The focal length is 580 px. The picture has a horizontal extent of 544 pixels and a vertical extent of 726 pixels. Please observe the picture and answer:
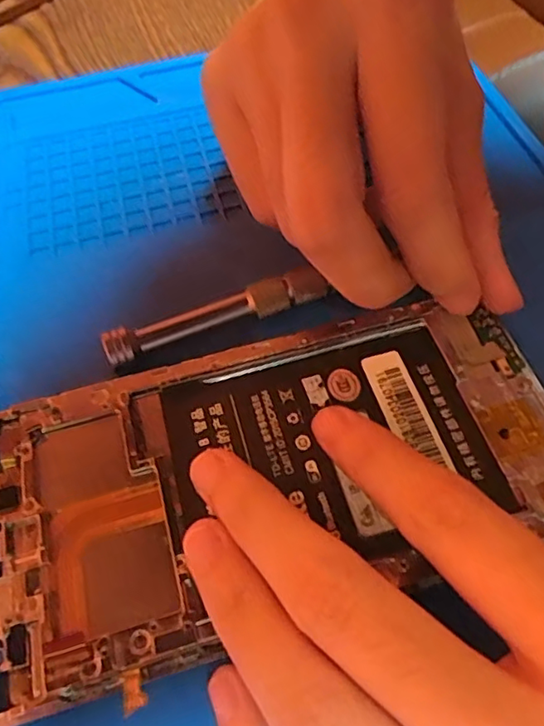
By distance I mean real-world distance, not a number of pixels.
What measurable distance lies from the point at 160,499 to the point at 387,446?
2.10 inches

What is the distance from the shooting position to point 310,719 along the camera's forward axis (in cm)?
8.9

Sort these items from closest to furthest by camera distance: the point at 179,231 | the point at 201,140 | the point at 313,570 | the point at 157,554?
the point at 313,570, the point at 157,554, the point at 179,231, the point at 201,140

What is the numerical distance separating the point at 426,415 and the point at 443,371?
14mm

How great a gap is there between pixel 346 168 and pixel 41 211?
4.96 inches

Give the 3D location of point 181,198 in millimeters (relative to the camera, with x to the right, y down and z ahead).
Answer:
(-31, -56, 198)

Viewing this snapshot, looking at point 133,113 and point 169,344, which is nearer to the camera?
point 169,344

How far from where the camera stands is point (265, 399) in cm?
14.8

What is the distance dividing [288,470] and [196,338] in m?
0.05

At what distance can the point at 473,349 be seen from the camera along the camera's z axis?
152 millimetres

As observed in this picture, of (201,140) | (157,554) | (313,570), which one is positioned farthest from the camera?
(201,140)

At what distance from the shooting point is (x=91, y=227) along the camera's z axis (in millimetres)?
193

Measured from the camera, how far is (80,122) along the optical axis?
0.23 metres

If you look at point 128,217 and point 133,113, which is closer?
point 128,217

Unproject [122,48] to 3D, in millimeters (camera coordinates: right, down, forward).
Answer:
(-66, -140, 259)

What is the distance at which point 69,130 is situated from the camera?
222 mm

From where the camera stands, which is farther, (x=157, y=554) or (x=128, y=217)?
(x=128, y=217)

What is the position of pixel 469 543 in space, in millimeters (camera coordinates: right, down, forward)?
(34, 31, 98)

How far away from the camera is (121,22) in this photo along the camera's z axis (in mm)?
268

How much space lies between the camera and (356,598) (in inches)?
3.72

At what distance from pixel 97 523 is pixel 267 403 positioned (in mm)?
49

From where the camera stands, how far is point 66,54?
257 mm

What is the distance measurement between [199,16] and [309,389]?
0.686ft
